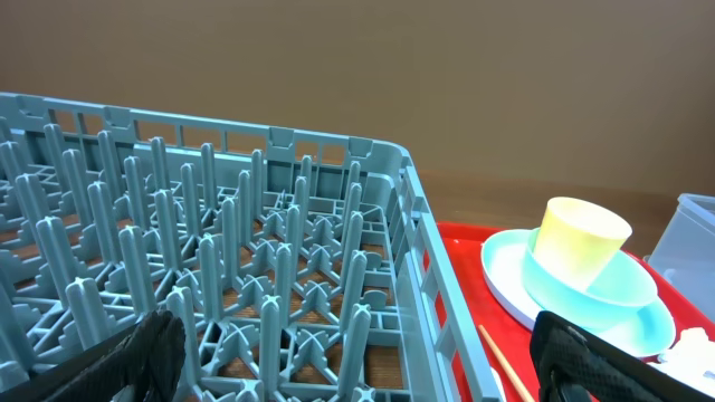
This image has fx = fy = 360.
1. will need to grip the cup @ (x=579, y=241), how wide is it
Looks like 7.1cm.
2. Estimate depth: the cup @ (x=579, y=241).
Approximately 33.7cm.
